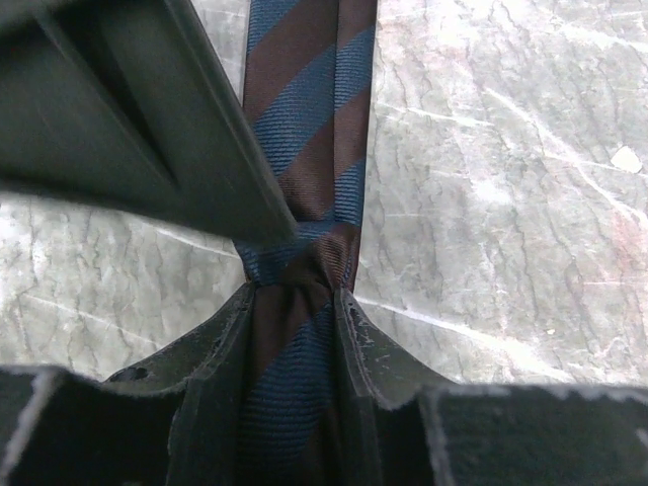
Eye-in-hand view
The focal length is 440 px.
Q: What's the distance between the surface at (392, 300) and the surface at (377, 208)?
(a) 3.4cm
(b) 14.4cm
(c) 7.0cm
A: (a)
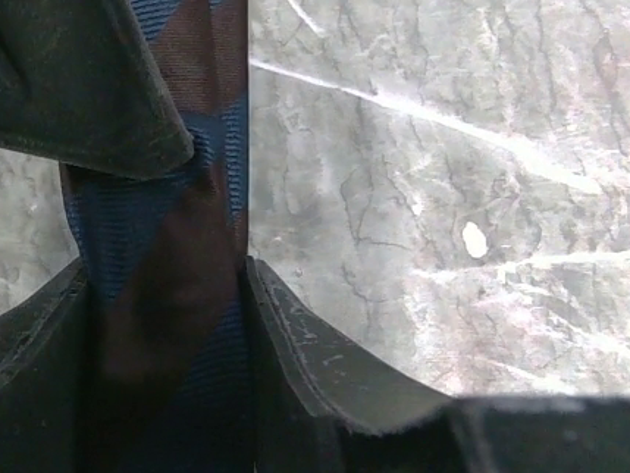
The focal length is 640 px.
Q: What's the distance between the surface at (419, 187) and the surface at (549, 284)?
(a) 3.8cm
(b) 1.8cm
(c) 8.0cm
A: (a)
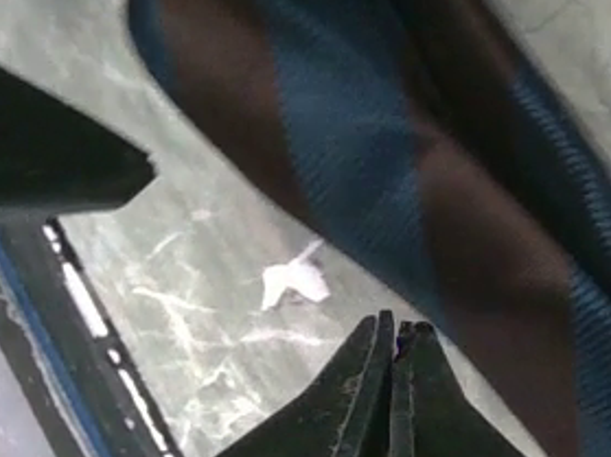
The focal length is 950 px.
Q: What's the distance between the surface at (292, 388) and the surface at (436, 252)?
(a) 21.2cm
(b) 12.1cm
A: (b)
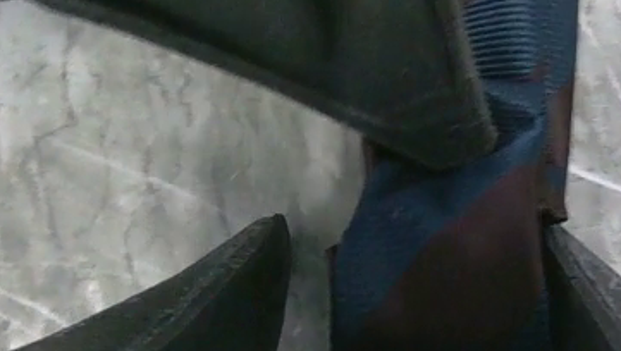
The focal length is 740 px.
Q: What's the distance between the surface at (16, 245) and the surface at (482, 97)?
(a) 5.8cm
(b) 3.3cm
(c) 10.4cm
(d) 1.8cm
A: (c)
